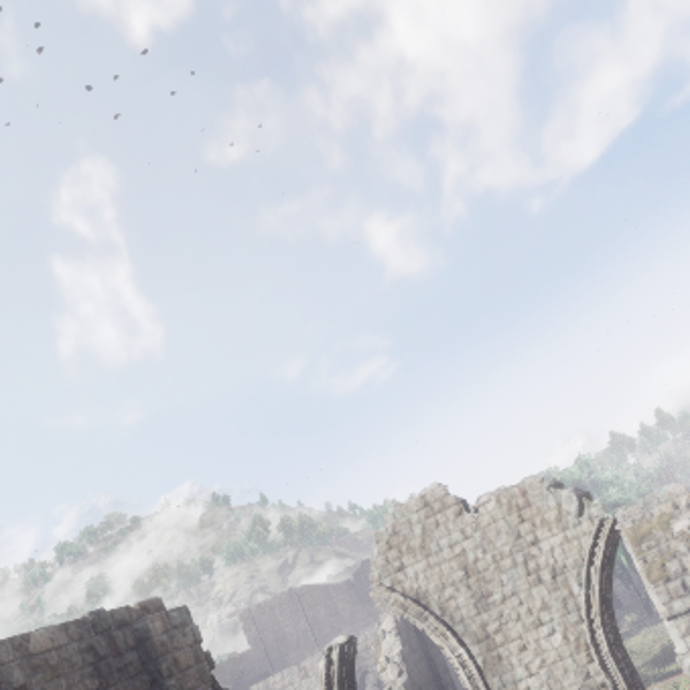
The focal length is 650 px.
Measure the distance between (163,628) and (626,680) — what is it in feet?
29.1

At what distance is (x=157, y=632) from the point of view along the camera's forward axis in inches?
428

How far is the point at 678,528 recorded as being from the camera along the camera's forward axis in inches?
473

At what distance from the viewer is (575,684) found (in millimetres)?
11867

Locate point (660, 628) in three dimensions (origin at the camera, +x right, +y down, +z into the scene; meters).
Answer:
(16.09, 14.57, 29.92)

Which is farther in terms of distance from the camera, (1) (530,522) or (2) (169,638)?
(1) (530,522)

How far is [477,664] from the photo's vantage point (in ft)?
41.3

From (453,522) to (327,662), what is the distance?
4.27 metres

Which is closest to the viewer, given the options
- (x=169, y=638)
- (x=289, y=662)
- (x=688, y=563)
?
(x=169, y=638)

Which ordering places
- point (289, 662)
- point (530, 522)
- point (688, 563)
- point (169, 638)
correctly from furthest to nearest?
1. point (289, 662)
2. point (688, 563)
3. point (530, 522)
4. point (169, 638)

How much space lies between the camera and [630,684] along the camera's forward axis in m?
11.5

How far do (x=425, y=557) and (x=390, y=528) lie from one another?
3.31 ft

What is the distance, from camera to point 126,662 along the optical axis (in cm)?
1031

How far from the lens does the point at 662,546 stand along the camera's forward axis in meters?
20.8

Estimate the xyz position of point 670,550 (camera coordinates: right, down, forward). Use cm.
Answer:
(1127, 724, 2068)

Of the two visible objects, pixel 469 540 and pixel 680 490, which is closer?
pixel 469 540

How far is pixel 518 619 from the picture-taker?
12.6 metres

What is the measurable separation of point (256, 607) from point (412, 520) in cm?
5031

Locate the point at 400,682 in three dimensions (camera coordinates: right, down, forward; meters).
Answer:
(1.79, 10.89, 19.12)

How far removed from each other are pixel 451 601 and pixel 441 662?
442 inches

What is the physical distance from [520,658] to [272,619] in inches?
1984

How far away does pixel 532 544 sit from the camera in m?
12.9

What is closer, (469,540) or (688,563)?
(469,540)
